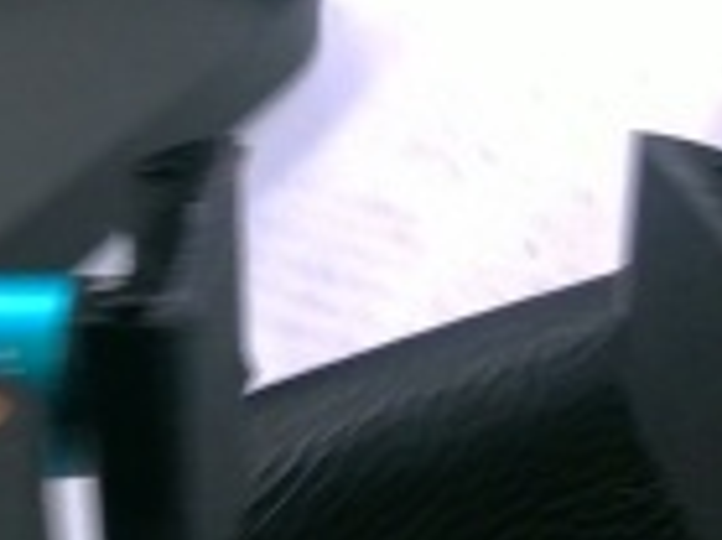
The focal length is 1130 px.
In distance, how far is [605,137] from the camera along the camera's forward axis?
13.95 inches

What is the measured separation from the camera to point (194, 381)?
0.266 ft

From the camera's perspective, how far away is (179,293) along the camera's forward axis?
3.20 inches

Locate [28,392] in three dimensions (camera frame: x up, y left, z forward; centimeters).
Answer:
(-0.8, 2.2, 7.4)

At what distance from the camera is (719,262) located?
0.294ft

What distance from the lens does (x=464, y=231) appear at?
12.24 inches

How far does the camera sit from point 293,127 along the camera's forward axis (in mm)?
344

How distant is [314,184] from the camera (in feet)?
1.059

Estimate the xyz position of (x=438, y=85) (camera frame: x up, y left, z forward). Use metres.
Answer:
(0.061, -0.026, 0.372)

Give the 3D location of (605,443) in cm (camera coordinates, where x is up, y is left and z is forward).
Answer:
(-1.8, -2.6, 12.1)

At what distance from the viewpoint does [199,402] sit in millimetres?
83

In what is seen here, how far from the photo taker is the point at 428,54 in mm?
388
